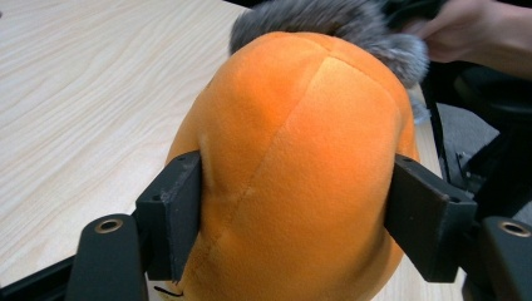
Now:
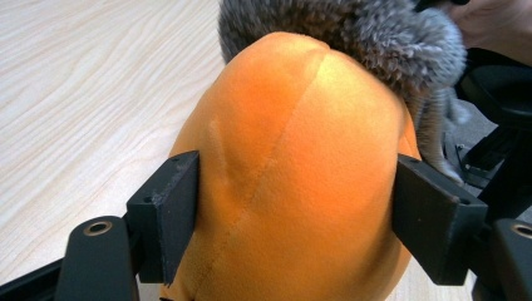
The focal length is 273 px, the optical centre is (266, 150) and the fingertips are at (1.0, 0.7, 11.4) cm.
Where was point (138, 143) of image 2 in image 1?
[149, 129]
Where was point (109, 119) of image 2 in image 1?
[123, 108]
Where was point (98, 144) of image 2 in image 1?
[112, 130]
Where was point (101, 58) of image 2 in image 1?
[115, 54]
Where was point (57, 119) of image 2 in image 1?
[74, 107]
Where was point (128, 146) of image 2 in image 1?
[140, 131]
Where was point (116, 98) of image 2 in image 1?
[128, 89]
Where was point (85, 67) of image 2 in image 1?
[101, 61]
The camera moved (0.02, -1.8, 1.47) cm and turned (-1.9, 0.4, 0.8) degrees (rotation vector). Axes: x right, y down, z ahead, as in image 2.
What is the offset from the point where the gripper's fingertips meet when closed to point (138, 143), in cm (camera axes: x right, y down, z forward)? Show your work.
Match in image 1: (149, 129)
Lens distortion: small
Without the rotation = (149, 129) rotated by (1.9, -0.4, -0.8) degrees = (146, 121)
Shift in y = 121 - 143 = -22 px
Pixels from centre = 121 - 150 = -29 px
Depth = (focal length · move down - pixels from centre · move ahead) / shift = (273 · (-1.8) - (-29) · 1.47) / (-22) = (-491.4 - (-42.63)) / (-22) = -448.77 / (-22) = 20.4 cm
Right of the camera = (x - centre x) · depth / focal length = (138 - 266) · 20.4 / 273 = -9.6 cm
Down from the camera = (y - centre y) · depth / focal length = (143 - 150) · 20.4 / 273 = -0.5 cm
Offset = (right, down, depth) - fingertips = (-9.6, -0.5, 20.4) - (1.0, 0.7, 11.4) = (-10.6, -1.2, 9.0) cm
Between the fingers? no
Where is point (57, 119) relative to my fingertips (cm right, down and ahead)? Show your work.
Match in image 1: (74, 107)
Lens distortion: small
Without the rotation = (74, 107) rotated by (1.9, -0.4, -0.8) degrees = (69, 100)
Shift in y = 100 - 119 = -19 px
Pixels from centre = 100 - 150 = -50 px
Depth = (focal length · move down - pixels from centre · move ahead) / shift = (273 · (-1.8) - (-50) · 1.47) / (-19) = (-491.4 - (-73.5)) / (-19) = -417.9 / (-19) = 22.0 cm
Right of the camera ≈ -17.0 cm
Down from the camera ≈ -2.5 cm
Offset = (right, down, depth) - fingertips = (-17.0, -2.5, 22.0) - (1.0, 0.7, 11.4) = (-18.0, -3.2, 10.6) cm
Between the fingers? no
